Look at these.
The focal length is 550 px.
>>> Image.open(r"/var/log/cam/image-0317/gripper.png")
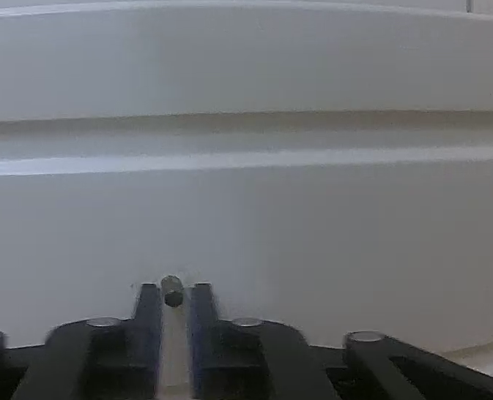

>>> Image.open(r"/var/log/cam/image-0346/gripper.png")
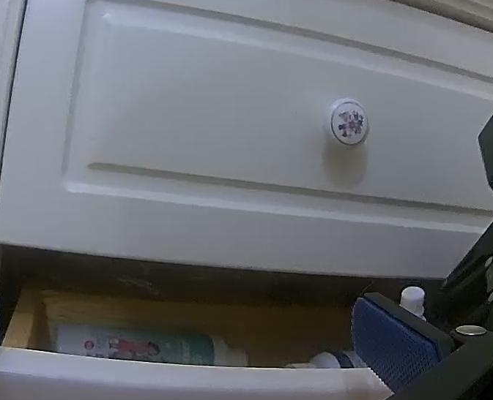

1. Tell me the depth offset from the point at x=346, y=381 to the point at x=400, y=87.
by 19.3 cm
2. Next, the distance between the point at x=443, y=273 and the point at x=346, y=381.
Somewhere around 24.0 cm.
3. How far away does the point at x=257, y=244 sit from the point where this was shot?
Maybe 33.3 cm.
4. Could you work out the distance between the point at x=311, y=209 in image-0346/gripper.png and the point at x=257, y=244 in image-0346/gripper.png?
Estimated: 4.2 cm.
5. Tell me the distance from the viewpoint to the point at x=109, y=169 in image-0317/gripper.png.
Roughly 14.2 cm from the viewpoint.
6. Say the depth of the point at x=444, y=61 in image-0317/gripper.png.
About 15.0 cm from the camera.
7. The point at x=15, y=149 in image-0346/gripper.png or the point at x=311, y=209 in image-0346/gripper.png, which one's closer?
The point at x=15, y=149 in image-0346/gripper.png, I think.
